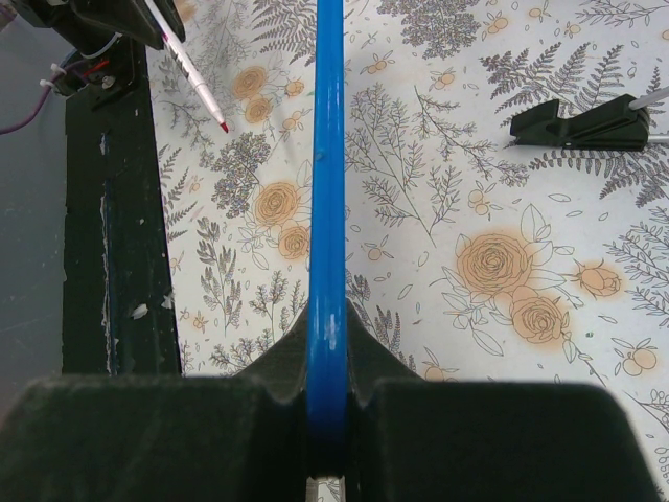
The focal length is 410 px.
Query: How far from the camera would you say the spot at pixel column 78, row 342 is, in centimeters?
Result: ~35.8 centimeters
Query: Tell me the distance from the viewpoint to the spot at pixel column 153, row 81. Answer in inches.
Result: ~18.0 inches
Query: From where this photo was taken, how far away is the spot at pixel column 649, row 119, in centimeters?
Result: ~22.8 centimeters
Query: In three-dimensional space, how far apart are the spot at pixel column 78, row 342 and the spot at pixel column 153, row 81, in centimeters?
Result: ~29.2 centimeters
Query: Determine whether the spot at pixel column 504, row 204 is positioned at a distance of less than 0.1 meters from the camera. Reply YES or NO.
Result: NO
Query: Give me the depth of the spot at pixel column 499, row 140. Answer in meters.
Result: ~0.278 meters
